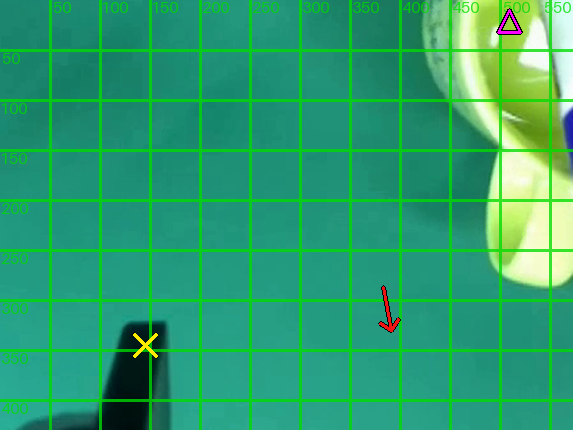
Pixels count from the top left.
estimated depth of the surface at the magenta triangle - 33cm
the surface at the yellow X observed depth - 14cm
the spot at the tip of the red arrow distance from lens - 36cm
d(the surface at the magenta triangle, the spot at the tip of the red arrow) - 12cm
